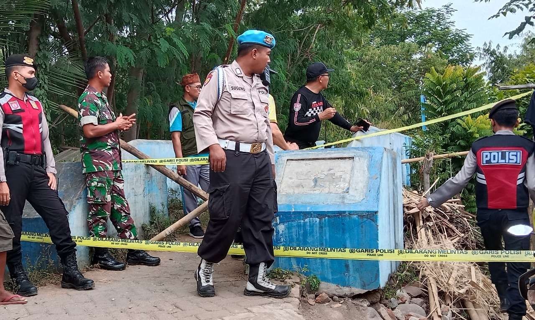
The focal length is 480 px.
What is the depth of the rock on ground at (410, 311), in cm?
414.8
